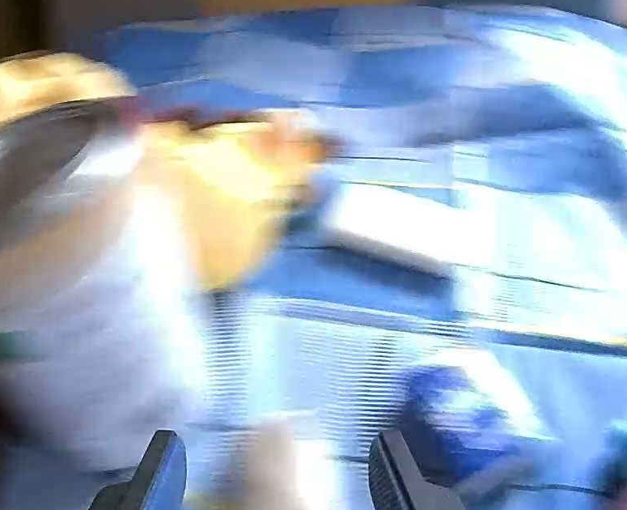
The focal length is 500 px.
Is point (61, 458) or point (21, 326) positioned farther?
point (61, 458)

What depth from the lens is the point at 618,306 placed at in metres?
0.30

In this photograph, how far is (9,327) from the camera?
0.16m

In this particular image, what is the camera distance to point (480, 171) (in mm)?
421

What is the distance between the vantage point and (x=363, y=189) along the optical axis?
37.5cm

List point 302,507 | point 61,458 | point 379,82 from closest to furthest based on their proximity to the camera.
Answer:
point 302,507 < point 61,458 < point 379,82

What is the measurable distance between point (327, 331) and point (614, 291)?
0.686 ft

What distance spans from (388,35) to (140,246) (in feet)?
1.95

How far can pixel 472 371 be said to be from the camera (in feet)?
0.80

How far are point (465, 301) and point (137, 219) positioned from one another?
0.706 feet

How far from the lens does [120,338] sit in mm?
192

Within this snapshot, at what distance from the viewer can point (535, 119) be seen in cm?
44.2

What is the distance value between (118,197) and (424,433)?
176 millimetres

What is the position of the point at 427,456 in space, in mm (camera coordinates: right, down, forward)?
(57, 97, 225)

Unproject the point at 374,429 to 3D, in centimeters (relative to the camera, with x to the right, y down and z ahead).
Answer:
(3.3, 9.1, 24.9)

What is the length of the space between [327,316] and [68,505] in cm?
19.2

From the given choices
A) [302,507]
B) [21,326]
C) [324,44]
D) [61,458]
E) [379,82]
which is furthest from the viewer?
[324,44]

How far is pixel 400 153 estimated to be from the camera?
474mm

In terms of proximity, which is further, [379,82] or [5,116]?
[379,82]

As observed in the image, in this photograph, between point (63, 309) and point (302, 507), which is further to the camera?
point (302, 507)

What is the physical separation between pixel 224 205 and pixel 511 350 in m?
0.19

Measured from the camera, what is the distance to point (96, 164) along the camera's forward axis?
0.16 meters

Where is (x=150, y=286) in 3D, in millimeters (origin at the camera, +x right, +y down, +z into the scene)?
(-69, 13, 201)
